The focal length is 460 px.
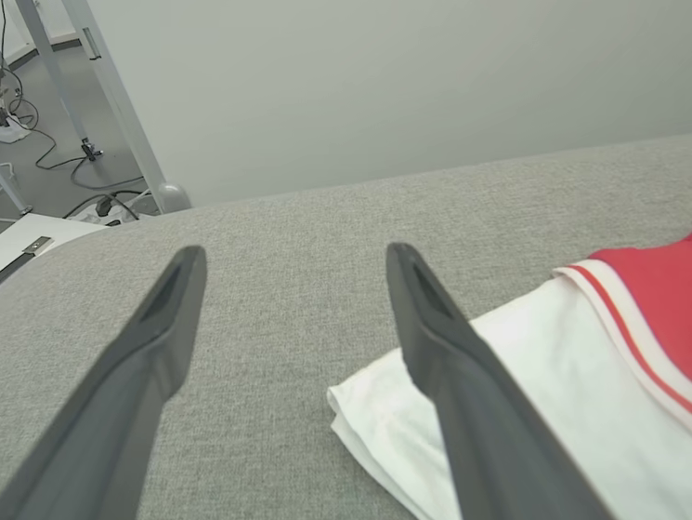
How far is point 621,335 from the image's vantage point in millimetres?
175

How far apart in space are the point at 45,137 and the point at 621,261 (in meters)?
1.70

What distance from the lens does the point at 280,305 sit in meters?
0.23

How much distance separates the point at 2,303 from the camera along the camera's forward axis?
10.86 inches

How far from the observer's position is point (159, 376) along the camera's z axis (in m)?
0.08

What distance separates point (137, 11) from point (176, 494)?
0.45m

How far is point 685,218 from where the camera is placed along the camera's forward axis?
0.24m

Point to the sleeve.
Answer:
(568, 430)

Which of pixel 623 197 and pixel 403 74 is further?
pixel 403 74

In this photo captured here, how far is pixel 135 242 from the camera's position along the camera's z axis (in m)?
0.30

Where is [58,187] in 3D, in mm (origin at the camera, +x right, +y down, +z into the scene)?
(-759, -191, 1099)

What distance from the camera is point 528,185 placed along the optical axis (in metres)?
0.28

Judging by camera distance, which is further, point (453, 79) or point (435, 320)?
point (453, 79)

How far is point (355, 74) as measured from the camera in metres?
0.47

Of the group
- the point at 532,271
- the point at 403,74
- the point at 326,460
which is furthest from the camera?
the point at 403,74

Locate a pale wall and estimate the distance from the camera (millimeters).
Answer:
[427,29], 444 millimeters

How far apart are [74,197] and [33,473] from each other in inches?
47.07

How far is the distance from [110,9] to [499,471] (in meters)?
0.52

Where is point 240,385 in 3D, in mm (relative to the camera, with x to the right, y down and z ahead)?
(-45, 53, 192)
